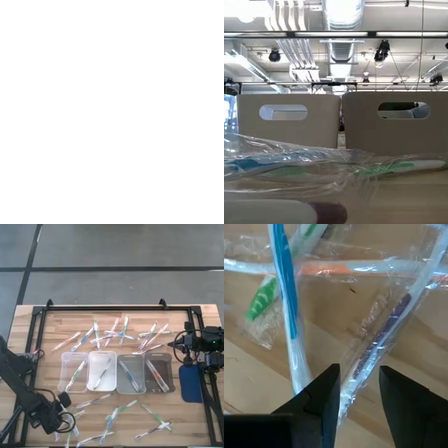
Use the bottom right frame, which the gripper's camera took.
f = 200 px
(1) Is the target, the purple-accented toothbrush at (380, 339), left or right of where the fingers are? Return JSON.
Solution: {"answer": "right"}
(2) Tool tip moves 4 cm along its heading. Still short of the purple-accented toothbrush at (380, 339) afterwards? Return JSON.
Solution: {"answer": false}
